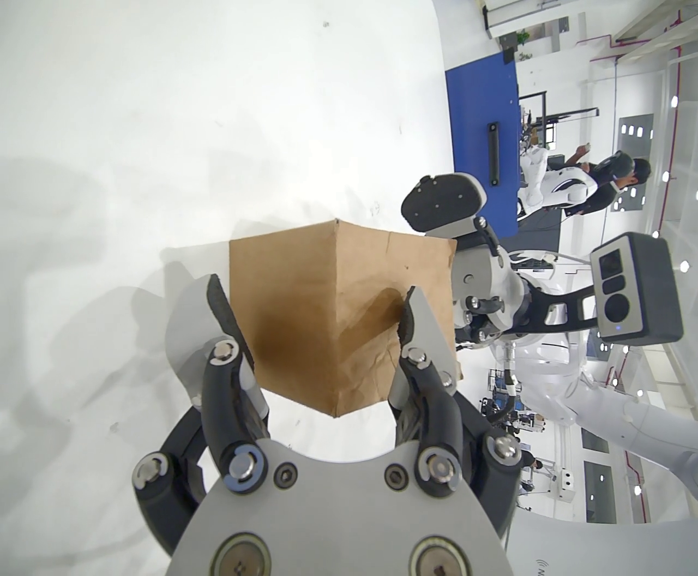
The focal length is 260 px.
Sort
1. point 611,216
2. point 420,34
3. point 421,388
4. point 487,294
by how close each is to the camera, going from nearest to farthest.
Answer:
point 421,388, point 487,294, point 420,34, point 611,216

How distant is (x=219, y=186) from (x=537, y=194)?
2226 millimetres

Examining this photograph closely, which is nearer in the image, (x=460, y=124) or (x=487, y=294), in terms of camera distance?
(x=487, y=294)

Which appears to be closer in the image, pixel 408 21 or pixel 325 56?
pixel 325 56

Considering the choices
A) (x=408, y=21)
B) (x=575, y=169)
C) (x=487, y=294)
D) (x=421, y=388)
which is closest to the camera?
(x=421, y=388)

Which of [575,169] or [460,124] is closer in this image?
[460,124]

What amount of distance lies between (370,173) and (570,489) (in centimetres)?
760.3

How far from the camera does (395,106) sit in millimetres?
321

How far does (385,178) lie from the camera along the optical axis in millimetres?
307

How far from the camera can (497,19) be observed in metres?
3.96

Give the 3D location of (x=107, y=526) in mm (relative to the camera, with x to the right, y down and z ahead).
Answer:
(-104, 104, 103)

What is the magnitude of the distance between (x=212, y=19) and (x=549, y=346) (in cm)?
39.1

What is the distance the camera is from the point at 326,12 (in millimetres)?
204

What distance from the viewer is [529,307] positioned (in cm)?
23.7

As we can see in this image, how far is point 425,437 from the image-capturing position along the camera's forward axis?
68 mm

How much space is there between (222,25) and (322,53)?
99mm

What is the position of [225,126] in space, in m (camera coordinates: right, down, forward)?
(-0.064, -0.094, 0.141)

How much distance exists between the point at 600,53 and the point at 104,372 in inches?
303.35

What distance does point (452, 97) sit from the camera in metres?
0.56

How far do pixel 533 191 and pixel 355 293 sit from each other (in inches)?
86.96

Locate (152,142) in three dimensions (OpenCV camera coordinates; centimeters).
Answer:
(-8.5, -6.9, 11.3)

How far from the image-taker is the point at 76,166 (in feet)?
0.30

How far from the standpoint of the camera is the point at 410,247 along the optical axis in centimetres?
13.7
